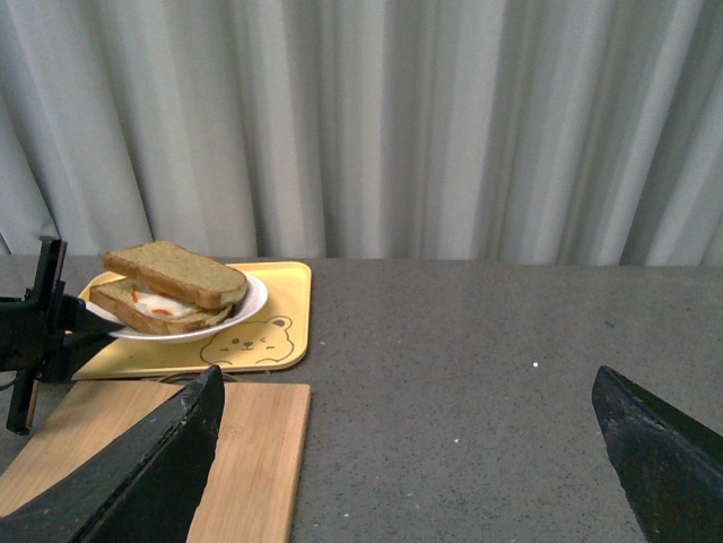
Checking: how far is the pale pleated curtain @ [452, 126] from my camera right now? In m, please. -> In camera coordinates, the pale pleated curtain @ [452, 126] has a depth of 0.626 m.
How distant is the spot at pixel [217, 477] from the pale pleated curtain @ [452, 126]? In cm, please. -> distance from the pale pleated curtain @ [452, 126] to the spot at pixel [217, 477] is roughly 51.8 cm
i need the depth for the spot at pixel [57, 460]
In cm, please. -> The z-distance from the camera to the spot at pixel [57, 460] is 37.0 cm.
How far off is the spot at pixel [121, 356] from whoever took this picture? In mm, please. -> The spot at pixel [121, 356] has a depth from the camera of 502 mm.
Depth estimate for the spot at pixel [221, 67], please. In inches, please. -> The spot at pixel [221, 67] appears at a camera distance of 23.2 in.
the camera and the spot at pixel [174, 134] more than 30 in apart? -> No.
